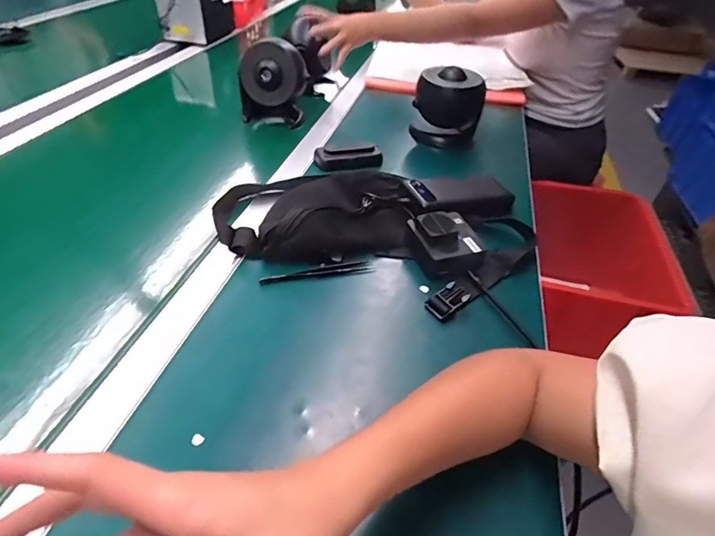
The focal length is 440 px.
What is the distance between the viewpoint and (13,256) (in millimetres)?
1372

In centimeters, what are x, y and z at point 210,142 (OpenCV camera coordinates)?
(-44.8, -38.2, 133.2)

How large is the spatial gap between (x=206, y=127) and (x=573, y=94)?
3.305 feet

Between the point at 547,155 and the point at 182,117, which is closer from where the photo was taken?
the point at 547,155

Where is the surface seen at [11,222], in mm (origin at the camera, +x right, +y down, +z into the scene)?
(-1066, -139, 1350)

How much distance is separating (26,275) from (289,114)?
3.723 ft

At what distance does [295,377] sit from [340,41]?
740 mm

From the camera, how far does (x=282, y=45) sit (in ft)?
2.467

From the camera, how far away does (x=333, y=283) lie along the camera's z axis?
1.596ft

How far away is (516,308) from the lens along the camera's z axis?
46.9cm

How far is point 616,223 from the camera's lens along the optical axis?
1.102 meters

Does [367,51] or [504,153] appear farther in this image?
[367,51]

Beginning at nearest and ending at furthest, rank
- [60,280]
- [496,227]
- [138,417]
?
1. [138,417]
2. [496,227]
3. [60,280]

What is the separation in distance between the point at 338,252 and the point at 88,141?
1202mm

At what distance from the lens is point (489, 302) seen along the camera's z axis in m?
0.477

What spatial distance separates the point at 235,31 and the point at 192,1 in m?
0.210

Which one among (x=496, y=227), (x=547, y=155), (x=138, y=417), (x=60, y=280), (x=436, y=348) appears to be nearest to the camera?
(x=138, y=417)

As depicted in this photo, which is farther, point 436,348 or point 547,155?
point 547,155

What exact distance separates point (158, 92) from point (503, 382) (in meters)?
1.278

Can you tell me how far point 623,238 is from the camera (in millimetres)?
1128

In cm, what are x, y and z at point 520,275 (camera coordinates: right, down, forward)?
(19.2, 0.9, 51.6)

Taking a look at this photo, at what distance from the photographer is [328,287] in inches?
18.98

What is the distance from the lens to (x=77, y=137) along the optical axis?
132.6 centimetres
